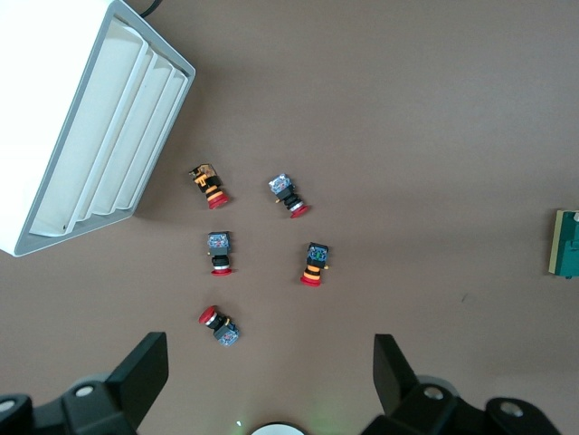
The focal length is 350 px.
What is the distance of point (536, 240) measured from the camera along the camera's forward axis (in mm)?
660

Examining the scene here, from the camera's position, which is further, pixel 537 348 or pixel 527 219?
pixel 537 348

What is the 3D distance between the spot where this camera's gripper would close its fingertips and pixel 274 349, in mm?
564

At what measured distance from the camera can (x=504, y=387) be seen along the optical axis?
2.342 ft

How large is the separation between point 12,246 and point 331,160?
470 mm

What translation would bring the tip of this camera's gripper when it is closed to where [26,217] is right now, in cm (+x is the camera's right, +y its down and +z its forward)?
(-26.0, -6.6, 18.9)

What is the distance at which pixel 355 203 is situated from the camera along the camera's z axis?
64.4cm

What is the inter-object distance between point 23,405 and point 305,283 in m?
0.554

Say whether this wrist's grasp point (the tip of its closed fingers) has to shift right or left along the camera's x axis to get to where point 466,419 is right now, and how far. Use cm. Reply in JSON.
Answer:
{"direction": "right", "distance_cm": 6.1}

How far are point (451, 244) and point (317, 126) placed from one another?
0.334m

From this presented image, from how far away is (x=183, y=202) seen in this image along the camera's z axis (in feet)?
2.103

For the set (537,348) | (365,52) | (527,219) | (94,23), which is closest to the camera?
(94,23)

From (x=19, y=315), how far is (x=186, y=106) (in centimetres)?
52.2

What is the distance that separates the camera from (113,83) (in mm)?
387

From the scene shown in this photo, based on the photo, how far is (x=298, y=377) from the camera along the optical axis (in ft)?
2.313

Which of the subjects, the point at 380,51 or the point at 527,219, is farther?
the point at 527,219

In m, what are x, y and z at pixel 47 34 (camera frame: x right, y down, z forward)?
(-0.228, -0.173, 0.324)

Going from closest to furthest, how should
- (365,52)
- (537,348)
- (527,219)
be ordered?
(365,52) < (527,219) < (537,348)

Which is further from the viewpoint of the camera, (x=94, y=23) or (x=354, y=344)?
(x=354, y=344)

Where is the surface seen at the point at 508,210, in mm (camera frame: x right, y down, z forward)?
(404, -20, 649)

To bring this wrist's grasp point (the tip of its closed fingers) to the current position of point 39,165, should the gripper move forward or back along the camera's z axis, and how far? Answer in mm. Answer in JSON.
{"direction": "forward", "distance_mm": 181}

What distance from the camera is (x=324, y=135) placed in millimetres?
622

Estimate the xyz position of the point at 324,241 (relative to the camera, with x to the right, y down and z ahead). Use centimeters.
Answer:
(6.0, 3.7, 65.6)

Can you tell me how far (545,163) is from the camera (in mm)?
634

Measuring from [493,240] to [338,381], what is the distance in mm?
408

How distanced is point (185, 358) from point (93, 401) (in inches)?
25.69

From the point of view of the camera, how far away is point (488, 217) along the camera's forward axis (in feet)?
2.134
